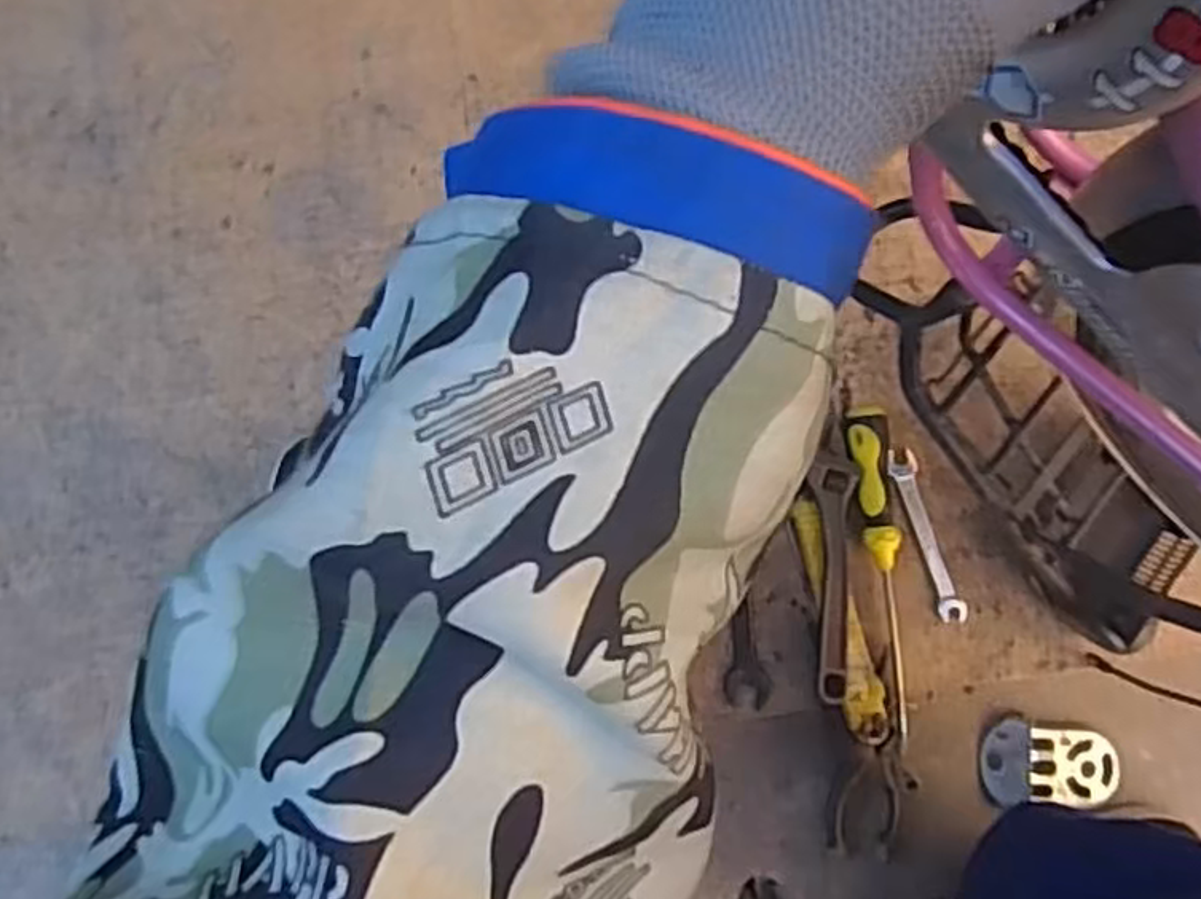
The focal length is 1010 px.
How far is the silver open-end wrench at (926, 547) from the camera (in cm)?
76.3
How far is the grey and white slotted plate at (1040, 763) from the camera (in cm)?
76.0
